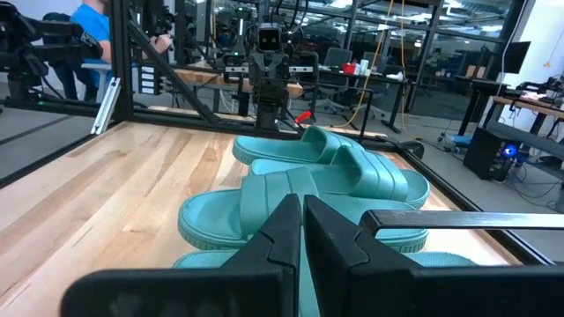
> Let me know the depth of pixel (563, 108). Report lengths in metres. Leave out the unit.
2.66
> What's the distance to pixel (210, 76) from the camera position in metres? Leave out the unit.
1.69
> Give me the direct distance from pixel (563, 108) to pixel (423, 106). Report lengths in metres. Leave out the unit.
2.30
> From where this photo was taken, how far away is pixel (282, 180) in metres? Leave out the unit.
0.31
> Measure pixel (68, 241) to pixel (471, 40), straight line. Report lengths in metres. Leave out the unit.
5.71
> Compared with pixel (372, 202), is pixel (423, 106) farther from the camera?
Yes
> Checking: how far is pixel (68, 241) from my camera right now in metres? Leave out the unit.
0.32
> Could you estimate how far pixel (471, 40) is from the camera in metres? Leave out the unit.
4.56
